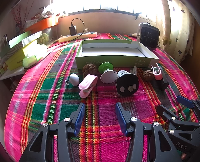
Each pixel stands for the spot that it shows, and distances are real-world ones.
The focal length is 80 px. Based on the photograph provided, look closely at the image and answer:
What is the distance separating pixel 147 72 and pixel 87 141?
18.1 cm

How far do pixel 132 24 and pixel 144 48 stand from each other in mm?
460

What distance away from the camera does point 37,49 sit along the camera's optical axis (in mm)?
251

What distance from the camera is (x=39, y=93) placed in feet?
0.468

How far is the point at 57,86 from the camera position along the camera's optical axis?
0.158m

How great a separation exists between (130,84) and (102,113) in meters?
0.072

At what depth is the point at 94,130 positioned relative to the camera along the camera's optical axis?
9.7 centimetres

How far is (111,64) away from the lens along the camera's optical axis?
16.1 cm

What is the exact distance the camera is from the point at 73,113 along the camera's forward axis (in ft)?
0.277

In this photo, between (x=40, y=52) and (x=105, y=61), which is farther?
(x=40, y=52)

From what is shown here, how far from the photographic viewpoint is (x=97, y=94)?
142 mm

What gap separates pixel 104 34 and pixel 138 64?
410 mm

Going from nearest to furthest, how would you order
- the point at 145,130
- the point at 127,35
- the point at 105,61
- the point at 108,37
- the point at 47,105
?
1. the point at 145,130
2. the point at 47,105
3. the point at 105,61
4. the point at 108,37
5. the point at 127,35

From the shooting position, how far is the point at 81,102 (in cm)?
13.2

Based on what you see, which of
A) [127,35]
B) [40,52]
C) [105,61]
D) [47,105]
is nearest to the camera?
[47,105]

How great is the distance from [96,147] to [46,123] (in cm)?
7.2

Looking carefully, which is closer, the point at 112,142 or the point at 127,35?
the point at 112,142

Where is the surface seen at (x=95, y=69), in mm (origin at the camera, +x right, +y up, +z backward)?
(-9, 25, -164)

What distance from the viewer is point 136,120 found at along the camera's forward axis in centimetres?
7.0

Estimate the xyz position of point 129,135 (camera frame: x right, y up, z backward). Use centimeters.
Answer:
(3.0, -5.3, -5.9)

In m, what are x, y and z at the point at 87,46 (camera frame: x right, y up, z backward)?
(-0.048, 0.139, -0.287)

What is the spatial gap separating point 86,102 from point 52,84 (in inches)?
3.99

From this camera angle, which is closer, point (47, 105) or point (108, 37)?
point (47, 105)
